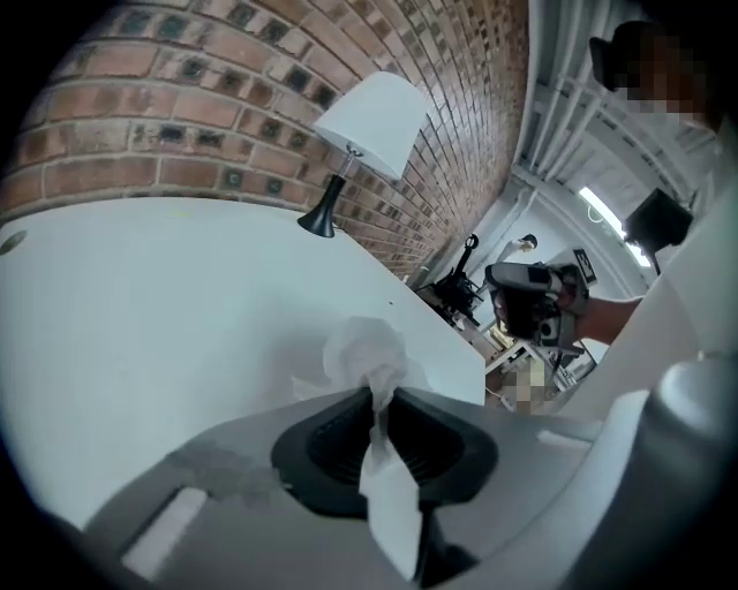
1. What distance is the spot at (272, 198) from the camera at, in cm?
about 36.1 cm
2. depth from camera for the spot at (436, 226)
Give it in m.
about 1.311 m
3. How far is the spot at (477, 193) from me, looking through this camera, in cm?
about 144.8 cm
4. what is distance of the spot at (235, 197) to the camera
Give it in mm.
about 293 mm
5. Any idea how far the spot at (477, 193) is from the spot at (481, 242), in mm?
about 1371 mm
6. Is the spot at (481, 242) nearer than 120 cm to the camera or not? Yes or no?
no
